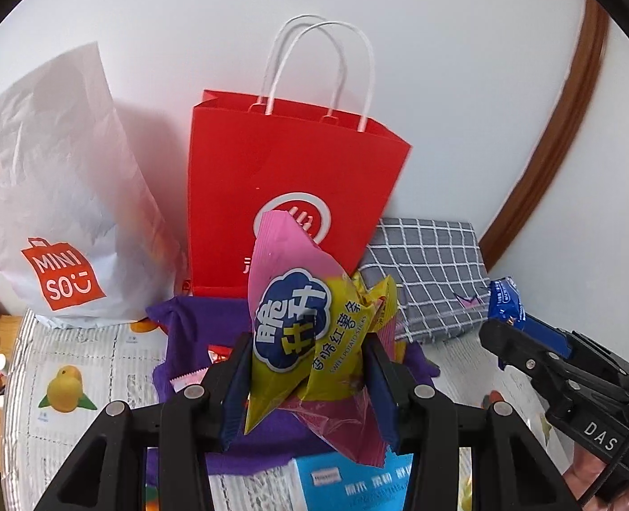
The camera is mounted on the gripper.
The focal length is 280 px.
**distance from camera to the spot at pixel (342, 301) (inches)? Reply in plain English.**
That's 4 in.

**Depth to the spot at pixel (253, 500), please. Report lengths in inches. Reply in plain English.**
The depth is 7 in.

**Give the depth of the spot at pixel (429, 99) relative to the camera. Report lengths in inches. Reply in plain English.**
It's roughly 14 in from the lens.

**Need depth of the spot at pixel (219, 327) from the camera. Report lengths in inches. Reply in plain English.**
13 in.

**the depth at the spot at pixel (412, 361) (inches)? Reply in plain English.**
Roughly 14 in from the viewpoint.

